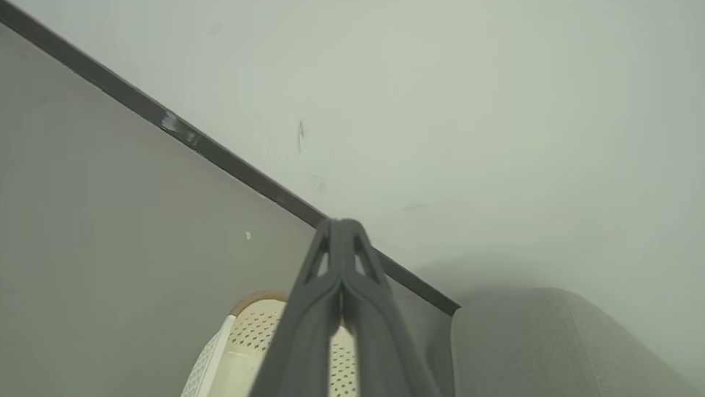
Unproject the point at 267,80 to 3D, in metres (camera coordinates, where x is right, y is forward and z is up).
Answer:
(-0.135, 0.557, 0.188)

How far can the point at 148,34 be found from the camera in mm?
523

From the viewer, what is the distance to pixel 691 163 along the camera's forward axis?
575mm

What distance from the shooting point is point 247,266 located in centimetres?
62.0

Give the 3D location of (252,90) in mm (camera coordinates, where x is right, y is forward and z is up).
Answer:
(-164, 572, 177)

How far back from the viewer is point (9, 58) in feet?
1.688

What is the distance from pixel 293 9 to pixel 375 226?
44.4 cm

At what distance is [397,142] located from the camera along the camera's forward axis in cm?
61.1

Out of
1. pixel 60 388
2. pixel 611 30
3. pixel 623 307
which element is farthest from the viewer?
pixel 623 307

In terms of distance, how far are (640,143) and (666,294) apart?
0.458 metres

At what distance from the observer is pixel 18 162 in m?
0.456

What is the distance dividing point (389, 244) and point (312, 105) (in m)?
0.361

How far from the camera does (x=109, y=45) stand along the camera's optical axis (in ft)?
1.771

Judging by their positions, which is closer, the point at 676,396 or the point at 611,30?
the point at 611,30

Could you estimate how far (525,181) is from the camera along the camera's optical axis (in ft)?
2.095

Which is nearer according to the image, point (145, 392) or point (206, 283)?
point (145, 392)

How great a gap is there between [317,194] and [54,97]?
46.8cm

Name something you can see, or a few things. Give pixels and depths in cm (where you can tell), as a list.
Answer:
- cream basket (213, 394)
- grey seat (536, 372): 51.3 cm
